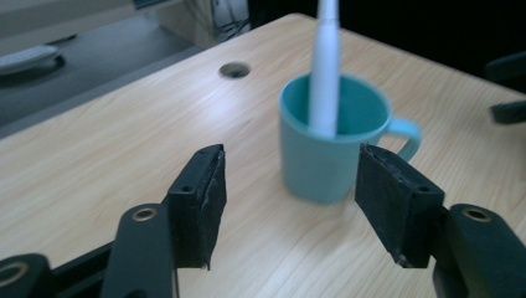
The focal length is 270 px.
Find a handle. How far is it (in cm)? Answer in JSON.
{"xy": [402, 127], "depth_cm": 22.4}
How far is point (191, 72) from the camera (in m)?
0.420
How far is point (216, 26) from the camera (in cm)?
166.2
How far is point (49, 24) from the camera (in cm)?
103.5
